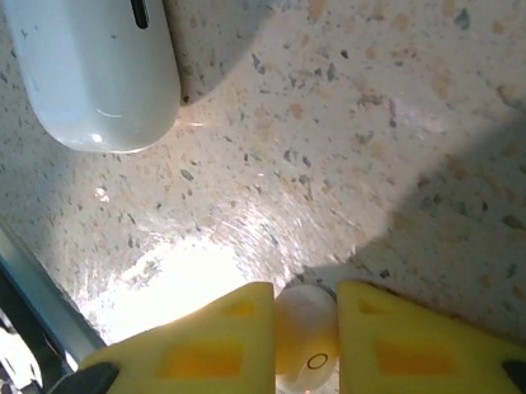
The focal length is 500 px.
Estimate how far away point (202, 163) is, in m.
0.12
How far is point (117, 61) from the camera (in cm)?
9.7
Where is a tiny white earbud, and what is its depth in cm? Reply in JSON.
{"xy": [306, 333], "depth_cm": 9.2}
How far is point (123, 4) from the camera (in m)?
0.10
